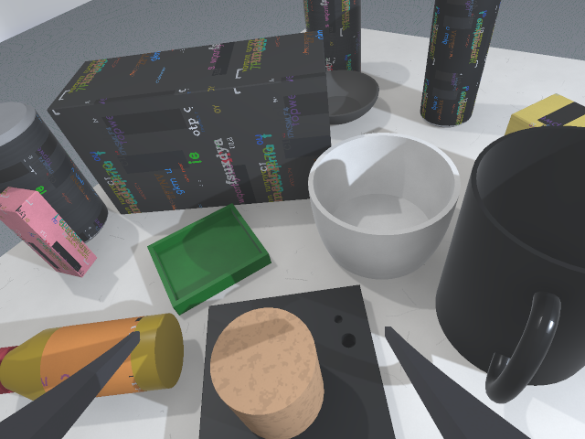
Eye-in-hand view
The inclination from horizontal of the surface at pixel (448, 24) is 90 deg.
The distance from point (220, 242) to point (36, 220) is 13.9 centimetres.
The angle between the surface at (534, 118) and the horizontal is 1 deg.
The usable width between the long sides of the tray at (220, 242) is 6.4 centimetres.
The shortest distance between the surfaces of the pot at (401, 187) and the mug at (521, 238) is 1.0 centimetres.
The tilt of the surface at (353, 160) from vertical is 3 deg.
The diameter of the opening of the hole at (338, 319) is 0.6 centimetres.
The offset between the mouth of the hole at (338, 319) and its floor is 0.5 centimetres.
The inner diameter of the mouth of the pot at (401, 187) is 9.9 centimetres.
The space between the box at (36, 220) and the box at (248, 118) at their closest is 5.2 centimetres.
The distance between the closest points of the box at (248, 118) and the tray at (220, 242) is 0.9 centimetres.
